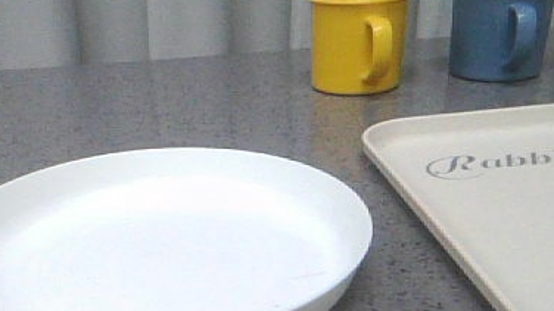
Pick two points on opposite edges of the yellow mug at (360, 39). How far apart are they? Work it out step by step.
Actual size ≈ 6.6 cm
Endpoints: (313, 39), (404, 39)
Size in pixels = 404 - 313 = 91 px
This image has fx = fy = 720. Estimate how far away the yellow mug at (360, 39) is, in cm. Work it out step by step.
Distance = focal length · actual size / size in pixels = 720 · 6.6 / 91 = 52.2 cm
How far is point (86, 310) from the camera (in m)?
0.289
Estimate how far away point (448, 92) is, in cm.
54.0
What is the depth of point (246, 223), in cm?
35.2
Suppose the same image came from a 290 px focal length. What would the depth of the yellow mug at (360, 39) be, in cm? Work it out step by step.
Distance = focal length · actual size / size in pixels = 290 · 6.6 / 91 = 21.0 cm
